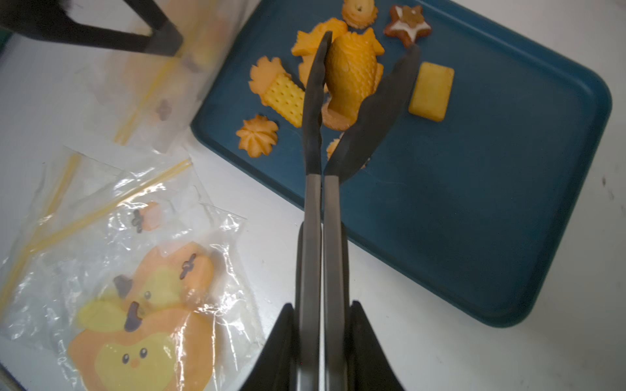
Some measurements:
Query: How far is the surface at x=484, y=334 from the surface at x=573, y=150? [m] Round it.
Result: Around 0.20 m, point to point.
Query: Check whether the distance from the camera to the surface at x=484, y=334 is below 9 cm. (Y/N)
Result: N
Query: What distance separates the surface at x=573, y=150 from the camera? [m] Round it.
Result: Somewhere near 0.23 m.
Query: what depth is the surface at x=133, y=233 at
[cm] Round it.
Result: Its depth is about 23 cm.
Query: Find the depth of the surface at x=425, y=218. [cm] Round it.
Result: The camera is 22 cm from the surface at x=425, y=218.
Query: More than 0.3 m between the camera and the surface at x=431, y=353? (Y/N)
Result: N
